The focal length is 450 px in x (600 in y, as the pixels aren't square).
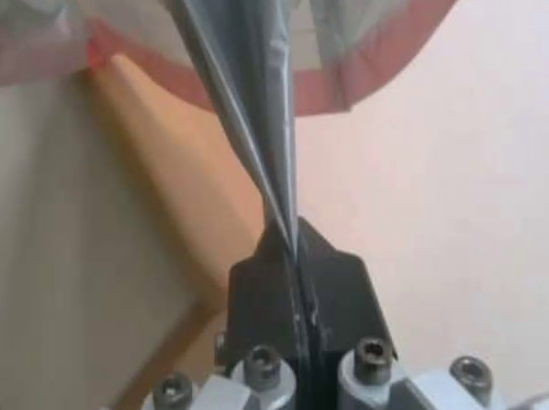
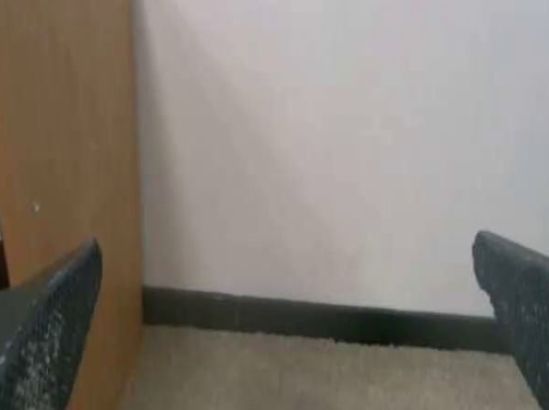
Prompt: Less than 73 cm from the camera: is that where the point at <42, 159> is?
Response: Yes

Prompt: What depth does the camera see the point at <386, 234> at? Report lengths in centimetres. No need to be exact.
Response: 71 cm

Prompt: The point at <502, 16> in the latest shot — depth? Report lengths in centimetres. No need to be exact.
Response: 62 cm

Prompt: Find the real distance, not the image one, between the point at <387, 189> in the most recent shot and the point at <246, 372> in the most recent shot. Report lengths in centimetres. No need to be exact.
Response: 30 cm

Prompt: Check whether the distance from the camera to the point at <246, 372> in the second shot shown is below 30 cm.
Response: No

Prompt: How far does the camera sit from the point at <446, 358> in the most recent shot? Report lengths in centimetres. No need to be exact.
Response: 75 cm

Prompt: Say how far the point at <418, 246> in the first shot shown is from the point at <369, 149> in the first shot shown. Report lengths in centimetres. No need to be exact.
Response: 7 cm

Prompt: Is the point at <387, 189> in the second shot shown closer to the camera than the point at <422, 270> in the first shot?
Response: No

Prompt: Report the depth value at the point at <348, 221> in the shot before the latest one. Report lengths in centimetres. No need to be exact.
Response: 37 cm

